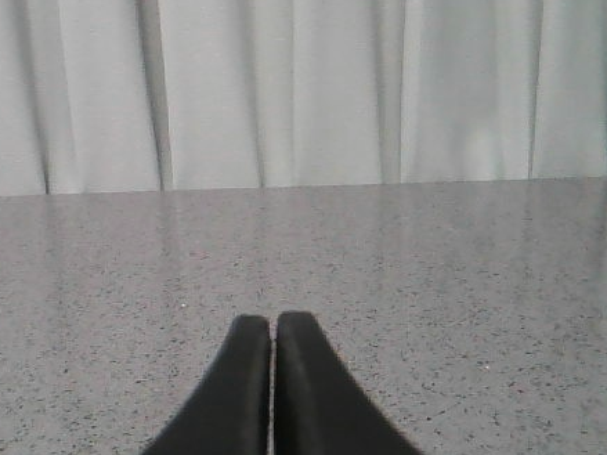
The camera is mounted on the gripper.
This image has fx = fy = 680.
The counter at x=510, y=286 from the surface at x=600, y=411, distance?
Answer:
about 15.6 cm
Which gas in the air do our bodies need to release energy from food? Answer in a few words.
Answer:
Oxygen
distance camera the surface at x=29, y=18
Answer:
about 74.3 cm
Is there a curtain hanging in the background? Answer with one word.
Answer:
Yes
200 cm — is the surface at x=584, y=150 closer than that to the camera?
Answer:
yep
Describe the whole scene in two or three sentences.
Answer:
A flat, speckled grey surface stretches away from the camera, with nothing resting on it. Behind it hangs a pale curtain with vertical folds. The dark tips of a gripper come in from the bottom edge, close together.
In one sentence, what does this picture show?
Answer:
It shows a dark gripper over a bare, speckled grey surface with a pale curtain behind it.
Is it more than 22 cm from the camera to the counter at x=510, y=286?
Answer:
yep
